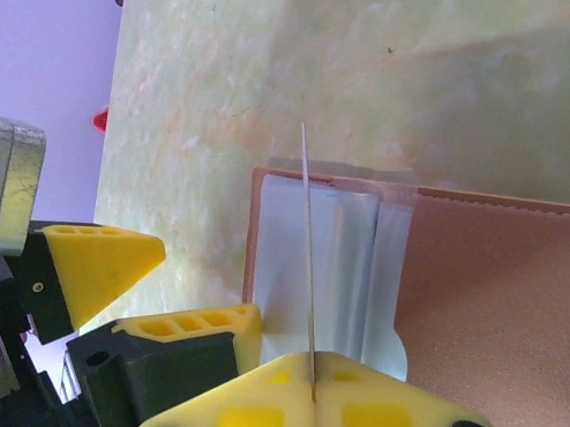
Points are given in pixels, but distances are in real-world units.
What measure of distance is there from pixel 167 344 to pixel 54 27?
22.65 inches

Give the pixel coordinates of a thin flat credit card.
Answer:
(308, 234)

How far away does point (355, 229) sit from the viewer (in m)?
0.149

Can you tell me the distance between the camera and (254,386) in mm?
77

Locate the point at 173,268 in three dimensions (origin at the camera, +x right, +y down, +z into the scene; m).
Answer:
(-0.077, 0.038, 0.315)

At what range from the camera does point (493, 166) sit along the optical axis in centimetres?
11.8

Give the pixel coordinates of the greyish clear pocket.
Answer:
(330,269)

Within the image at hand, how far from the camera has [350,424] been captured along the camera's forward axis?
2.75 inches

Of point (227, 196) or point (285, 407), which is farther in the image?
point (227, 196)

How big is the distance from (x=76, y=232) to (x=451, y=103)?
196 millimetres

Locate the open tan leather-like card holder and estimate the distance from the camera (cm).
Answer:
[509,304], 11.0 cm

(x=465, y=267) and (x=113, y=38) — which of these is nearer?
(x=465, y=267)

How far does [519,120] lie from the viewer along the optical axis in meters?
0.112

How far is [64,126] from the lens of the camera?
595 millimetres

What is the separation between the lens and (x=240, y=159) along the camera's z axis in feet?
0.799

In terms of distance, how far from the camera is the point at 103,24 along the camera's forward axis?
60.2cm

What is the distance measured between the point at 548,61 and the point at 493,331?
0.069 m

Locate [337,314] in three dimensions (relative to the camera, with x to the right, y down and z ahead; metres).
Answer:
(0.018, 0.034, 0.152)

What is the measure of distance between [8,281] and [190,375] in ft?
0.279

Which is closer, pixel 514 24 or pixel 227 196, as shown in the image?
pixel 514 24
